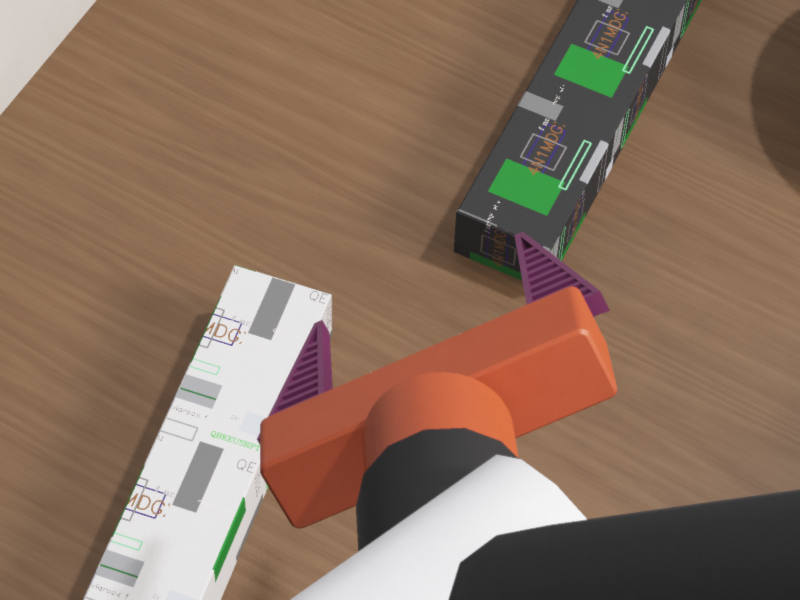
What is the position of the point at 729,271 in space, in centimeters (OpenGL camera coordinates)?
(15.2, 1.3, -115.0)

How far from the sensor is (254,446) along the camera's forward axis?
105.7cm

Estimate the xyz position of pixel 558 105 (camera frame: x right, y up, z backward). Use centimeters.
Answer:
(7.3, 9.0, -115.4)

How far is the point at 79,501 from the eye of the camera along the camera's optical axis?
1.08m

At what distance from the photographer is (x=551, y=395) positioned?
831mm

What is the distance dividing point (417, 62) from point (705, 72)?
0.14 m

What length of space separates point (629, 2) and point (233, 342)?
10.34 inches

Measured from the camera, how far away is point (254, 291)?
3.599 ft

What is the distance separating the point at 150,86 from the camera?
119.9 cm

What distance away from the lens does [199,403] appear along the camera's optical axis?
1.07 metres

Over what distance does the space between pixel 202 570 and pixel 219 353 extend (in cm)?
10.3

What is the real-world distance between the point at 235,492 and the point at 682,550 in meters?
0.42

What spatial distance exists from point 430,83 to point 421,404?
0.42 m

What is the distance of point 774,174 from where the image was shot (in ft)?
3.87

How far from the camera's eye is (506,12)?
1.23 m

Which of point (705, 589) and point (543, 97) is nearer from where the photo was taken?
point (705, 589)

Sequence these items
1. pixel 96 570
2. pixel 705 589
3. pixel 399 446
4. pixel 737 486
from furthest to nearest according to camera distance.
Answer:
pixel 737 486 > pixel 96 570 > pixel 399 446 > pixel 705 589

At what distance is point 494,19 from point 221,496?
308mm

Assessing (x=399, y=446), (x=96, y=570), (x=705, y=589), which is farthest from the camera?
(x=96, y=570)

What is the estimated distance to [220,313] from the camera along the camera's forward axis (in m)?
1.09

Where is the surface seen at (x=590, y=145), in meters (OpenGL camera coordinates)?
(0.087, 0.071, -1.142)

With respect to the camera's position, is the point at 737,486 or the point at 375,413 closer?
the point at 375,413

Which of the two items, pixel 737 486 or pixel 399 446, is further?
pixel 737 486
